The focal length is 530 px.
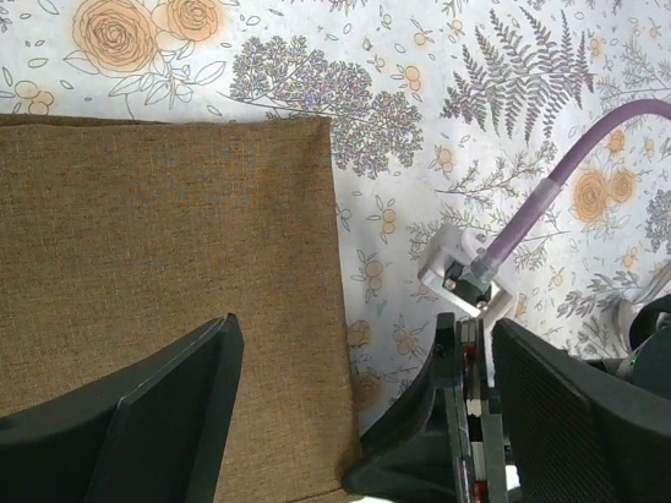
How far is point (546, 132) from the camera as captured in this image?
404mm

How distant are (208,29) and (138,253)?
12.8 centimetres

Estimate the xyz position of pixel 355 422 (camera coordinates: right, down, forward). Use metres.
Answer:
(0.014, 0.114, 0.350)

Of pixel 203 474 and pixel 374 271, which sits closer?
pixel 203 474

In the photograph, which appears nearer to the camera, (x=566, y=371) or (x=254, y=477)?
(x=566, y=371)

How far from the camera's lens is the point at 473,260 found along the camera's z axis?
25.1 cm

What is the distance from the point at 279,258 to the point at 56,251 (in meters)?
0.12

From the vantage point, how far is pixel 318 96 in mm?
324

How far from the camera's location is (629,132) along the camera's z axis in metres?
0.45

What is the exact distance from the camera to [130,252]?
283 millimetres

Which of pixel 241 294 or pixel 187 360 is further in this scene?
pixel 241 294

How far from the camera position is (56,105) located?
0.882ft

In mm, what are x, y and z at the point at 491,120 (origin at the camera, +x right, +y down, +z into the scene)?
(115, -96, 381)

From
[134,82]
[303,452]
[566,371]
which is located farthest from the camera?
[303,452]

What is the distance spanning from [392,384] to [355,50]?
0.731 feet

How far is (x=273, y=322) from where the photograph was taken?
0.32 metres

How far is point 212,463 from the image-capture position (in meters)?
0.13

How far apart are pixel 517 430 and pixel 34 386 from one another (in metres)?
0.25

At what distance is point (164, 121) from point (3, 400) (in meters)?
0.16

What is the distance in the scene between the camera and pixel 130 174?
0.28 meters

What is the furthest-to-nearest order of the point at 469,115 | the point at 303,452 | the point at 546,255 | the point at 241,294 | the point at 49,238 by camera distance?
the point at 546,255 → the point at 469,115 → the point at 303,452 → the point at 241,294 → the point at 49,238

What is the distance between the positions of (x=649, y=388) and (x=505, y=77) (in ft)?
0.86

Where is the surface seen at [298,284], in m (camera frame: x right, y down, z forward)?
(-0.022, 0.020, 0.326)
